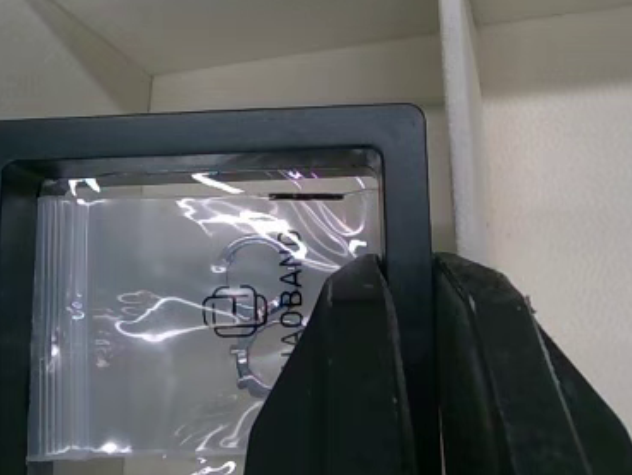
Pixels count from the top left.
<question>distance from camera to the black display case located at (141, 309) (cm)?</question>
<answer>Close to 10 cm.</answer>
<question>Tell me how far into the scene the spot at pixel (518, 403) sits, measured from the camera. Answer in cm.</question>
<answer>It's about 6 cm away.</answer>
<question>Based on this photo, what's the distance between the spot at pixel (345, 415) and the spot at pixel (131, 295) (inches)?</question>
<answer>About 2 in apart.</answer>
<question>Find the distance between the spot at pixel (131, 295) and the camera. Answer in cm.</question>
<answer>10 cm or so.</answer>
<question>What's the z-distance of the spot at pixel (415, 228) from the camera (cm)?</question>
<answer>Depth: 9 cm.</answer>
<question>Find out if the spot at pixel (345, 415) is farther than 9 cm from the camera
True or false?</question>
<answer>False.</answer>
